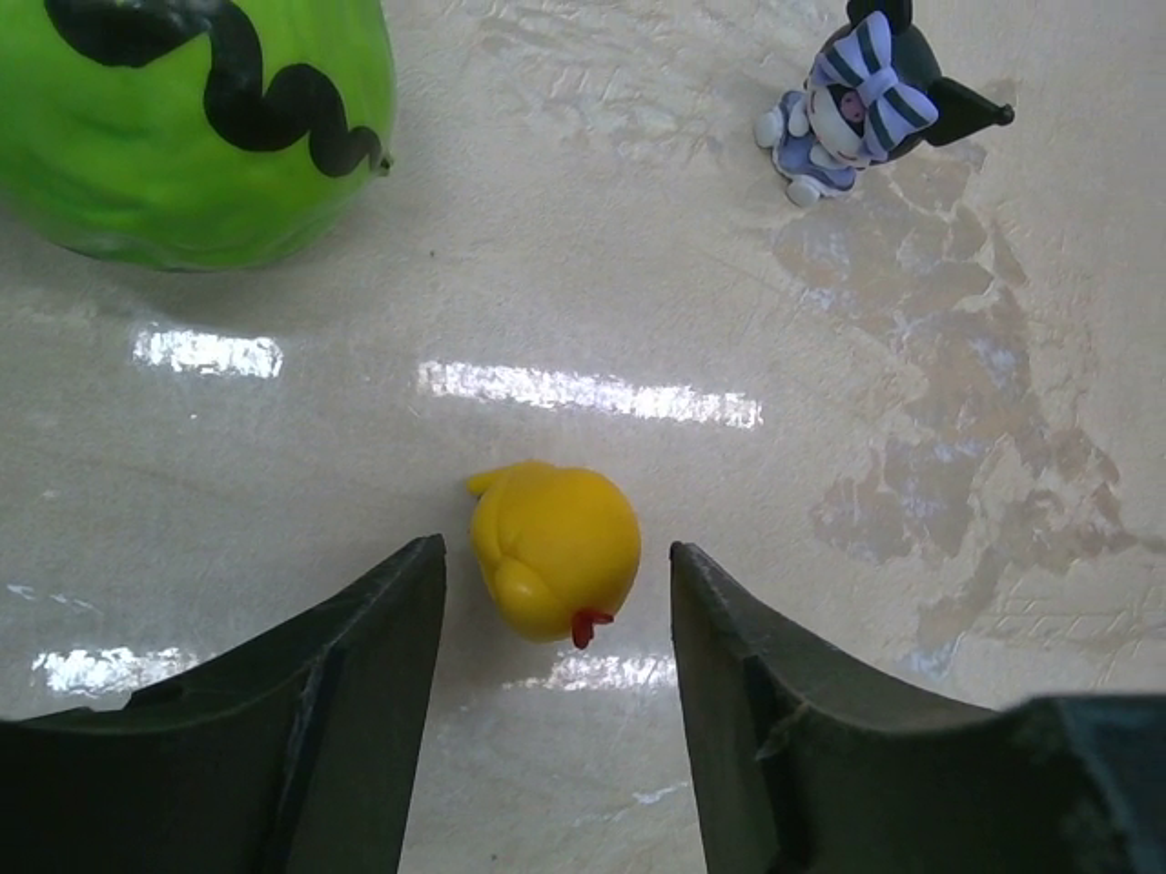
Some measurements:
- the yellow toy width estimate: 3 centimetres.
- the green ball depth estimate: 11 centimetres.
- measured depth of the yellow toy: 14 centimetres.
